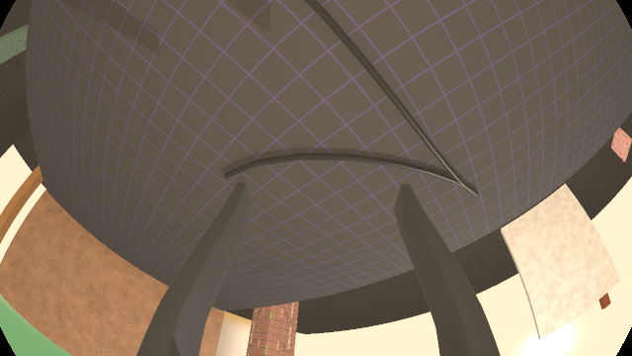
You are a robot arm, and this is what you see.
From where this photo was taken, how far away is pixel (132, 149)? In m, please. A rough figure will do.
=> 0.19
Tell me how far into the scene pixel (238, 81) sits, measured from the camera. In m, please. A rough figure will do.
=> 0.15
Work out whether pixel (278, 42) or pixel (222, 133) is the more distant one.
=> pixel (222, 133)
